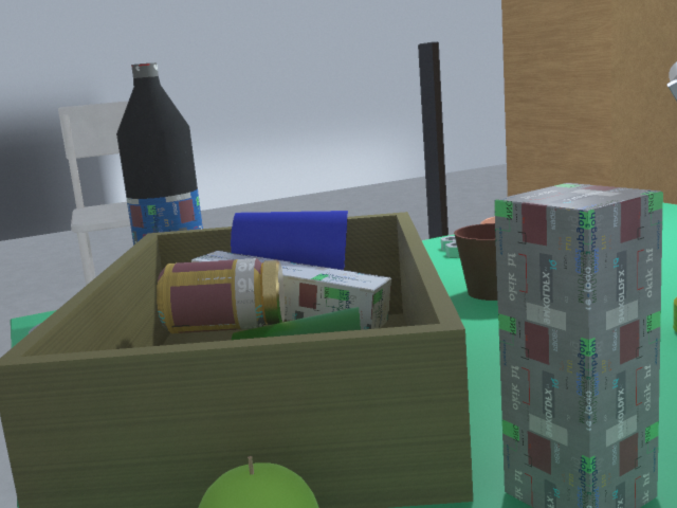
Is the cup near (292,236) further back in the scene than the point at (648,152)? Reply YES or NO.
NO
Are the camera and the point at (156,400) less than 30 cm apart? Reply YES or NO.
NO
What depth does the camera see the jar near (220,295) at? Tell me briefly.
About 60.9 cm.
Tell me how far it is between the cup near (292,236) and the box near (580,344). Tell me briefly.
Around 37.1 cm.
